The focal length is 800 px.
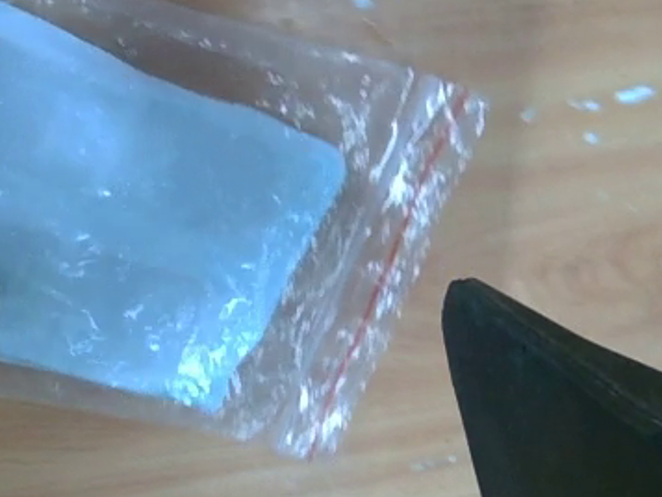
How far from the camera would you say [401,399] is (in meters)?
0.202

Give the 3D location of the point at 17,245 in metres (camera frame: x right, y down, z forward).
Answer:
(-0.058, 0.000, 0.143)

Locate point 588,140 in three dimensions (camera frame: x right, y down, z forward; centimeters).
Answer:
(5.7, -2.5, 18.8)

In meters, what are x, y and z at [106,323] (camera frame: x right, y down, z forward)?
(-0.045, 0.015, 0.156)

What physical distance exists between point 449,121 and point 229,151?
0.166 ft

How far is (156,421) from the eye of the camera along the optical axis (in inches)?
7.06

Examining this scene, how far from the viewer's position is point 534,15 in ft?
0.556

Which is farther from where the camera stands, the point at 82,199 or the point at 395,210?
the point at 395,210

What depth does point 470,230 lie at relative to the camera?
7.37 inches

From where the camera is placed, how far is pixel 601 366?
104mm

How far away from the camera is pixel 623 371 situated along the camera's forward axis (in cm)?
10.3

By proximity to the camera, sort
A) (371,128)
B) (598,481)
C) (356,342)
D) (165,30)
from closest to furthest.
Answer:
(598,481) < (165,30) < (371,128) < (356,342)

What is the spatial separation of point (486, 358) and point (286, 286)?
0.191ft

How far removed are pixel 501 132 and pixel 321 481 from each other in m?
0.095

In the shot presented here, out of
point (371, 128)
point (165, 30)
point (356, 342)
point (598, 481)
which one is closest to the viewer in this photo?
point (598, 481)

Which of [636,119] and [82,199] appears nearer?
[82,199]

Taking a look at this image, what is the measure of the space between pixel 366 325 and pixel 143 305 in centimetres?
5.5

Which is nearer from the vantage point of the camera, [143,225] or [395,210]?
[143,225]

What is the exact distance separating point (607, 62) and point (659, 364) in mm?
89

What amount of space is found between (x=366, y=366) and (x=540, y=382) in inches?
3.47

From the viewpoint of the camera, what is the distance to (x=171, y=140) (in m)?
0.145

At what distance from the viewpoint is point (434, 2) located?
0.160 m

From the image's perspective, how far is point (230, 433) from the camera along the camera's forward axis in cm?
18.8
